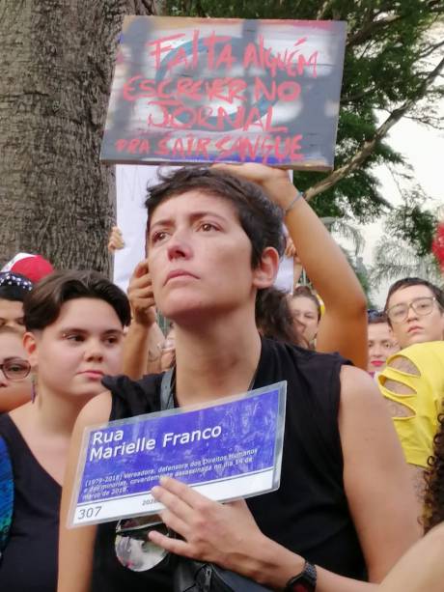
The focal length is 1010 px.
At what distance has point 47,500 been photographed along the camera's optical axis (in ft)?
8.04

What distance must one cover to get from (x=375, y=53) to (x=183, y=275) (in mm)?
14341

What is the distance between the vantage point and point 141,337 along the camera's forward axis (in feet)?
9.35

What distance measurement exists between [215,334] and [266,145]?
38.7 inches

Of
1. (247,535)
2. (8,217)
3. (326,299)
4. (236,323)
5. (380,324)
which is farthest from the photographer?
(380,324)

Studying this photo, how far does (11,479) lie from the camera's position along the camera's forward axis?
8.04 feet

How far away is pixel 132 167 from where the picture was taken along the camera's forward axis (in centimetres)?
420

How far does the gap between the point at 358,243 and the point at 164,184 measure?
755 inches

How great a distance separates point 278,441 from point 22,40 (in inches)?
131

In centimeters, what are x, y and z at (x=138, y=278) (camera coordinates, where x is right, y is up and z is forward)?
(-23, 5, 275)

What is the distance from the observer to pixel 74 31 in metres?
4.63

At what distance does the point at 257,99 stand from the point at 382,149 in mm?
14879

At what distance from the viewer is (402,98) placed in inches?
631

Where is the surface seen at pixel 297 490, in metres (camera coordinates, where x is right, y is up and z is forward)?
(0.14, -0.37, 1.92)

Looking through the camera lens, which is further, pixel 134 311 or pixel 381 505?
pixel 134 311

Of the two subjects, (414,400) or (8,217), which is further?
(8,217)

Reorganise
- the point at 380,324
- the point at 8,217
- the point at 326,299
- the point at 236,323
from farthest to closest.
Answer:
the point at 380,324, the point at 8,217, the point at 326,299, the point at 236,323

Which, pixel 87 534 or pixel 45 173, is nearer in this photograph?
pixel 87 534

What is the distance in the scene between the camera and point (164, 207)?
2.17m

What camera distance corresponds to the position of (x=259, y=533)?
1.79 metres

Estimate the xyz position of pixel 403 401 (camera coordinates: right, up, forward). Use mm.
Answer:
(519, -300, 2877)

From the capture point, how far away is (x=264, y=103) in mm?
3051

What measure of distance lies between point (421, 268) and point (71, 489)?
16.9 meters
